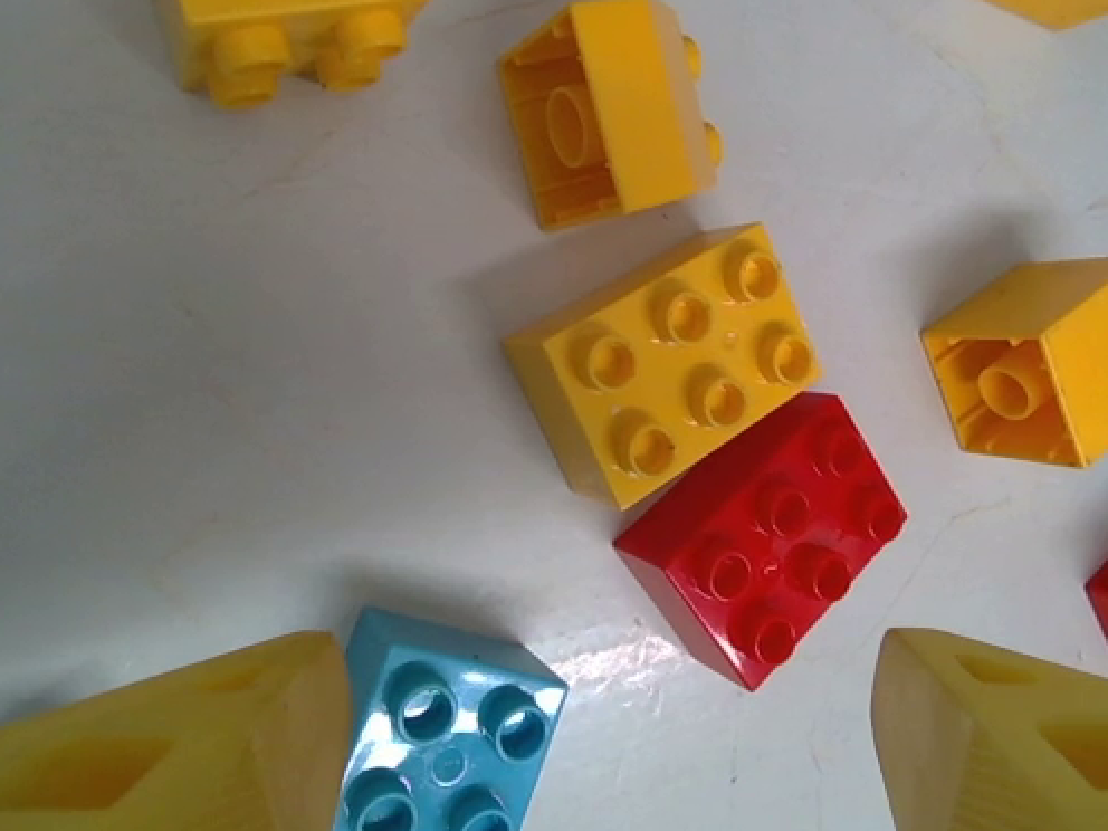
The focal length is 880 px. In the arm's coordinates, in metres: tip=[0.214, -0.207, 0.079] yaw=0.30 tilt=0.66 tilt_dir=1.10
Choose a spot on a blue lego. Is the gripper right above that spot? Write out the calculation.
Blue lego: at (456, 709)
Going straight down, the gripper lands at: (430, 559)
Error right in the image ≈ -0.002 m
Error up in the image ≈ -0.018 m
Image right, in the arm's axes = (cos(yaw), sin(yaw)) = (cos(0.30), sin(0.30)) = (0.955, 0.296)
Image up, in the arm's axes = (-sin(yaw), cos(yaw)) = (-0.296, 0.955)
Move = error right * image right + error up * image up = -0.002 * (0.955, 0.296) + (-0.018) * (-0.296, 0.955) = (0.003, -0.018) m
Target = tip + move = (0.214, -0.207) + (0.003, -0.018) = (0.217, -0.225) m
Length of the move = sqrt(0.003^2 + (-0.018)^2) = 0.018 m
Lined up (within 0.02 m)? 0.018 < 0.02, so yes
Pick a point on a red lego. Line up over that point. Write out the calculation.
Red lego: at (760, 539)
Going straight down, the gripper lands at: (430, 559)
Error right in the image ≈ 0.056 m
Error up in the image ≈ 0.001 m
Image right, in the arm's axes = (cos(yaw), sin(yaw)) = (cos(0.30), sin(0.30)) = (0.955, 0.296)
Image up, in the arm's axes = (-sin(yaw), cos(yaw)) = (-0.296, 0.955)
Move = error right * image right + error up * image up = 0.056 * (0.955, 0.296) + 0.001 * (-0.296, 0.955) = (0.053, 0.018) m
Target = tip + move = (0.214, -0.207) + (0.053, 0.018) = (0.267, -0.189) m
Length of the move = sqrt(0.053^2 + 0.018^2) = 0.056 m
Already lined up (within 0.02 m)? 0.056 >= 0.02, so no
